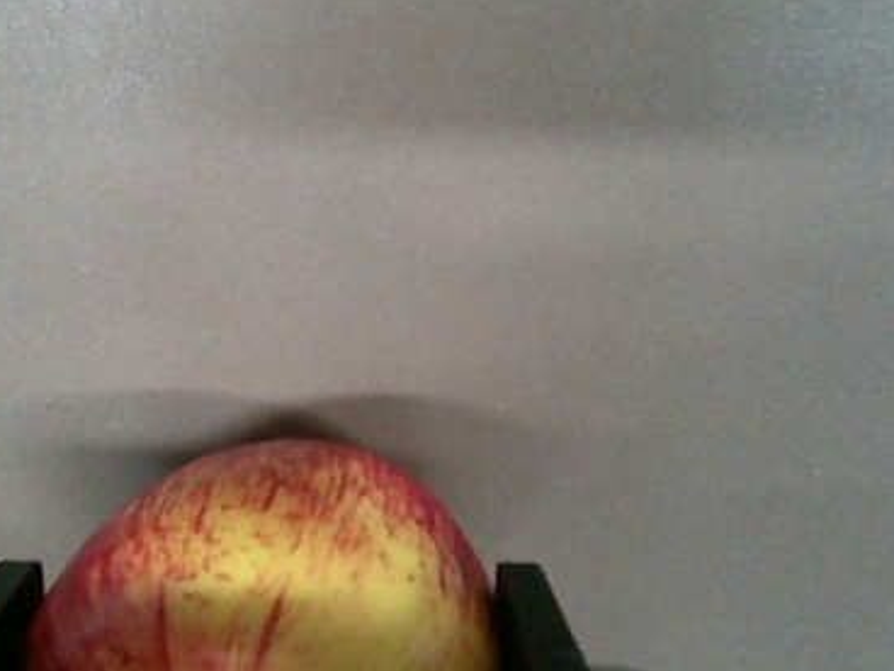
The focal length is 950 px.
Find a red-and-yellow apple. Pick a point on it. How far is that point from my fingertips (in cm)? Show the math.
Where the fingertips would meet: pixel (266, 629), depth ≈ 16.4 cm
Red-and-yellow apple: pixel (261, 652), depth ≈ 12.2 cm
Ahead = object depth - fingertip depth = 12.2 - 16.4 = -4.2 cm
Right of the fingertips ≈ 0.2 cm
Down from the fingertips ≈ -1.3 cm
Distance = sqrt(ahead^2 + right^2 + down^2) = sqrt((-4.2)^2 + 0.2^2 + (-1.3)^2) = 4.4 cm
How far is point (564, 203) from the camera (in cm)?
16.0
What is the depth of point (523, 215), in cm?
16.1
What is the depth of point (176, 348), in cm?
17.1
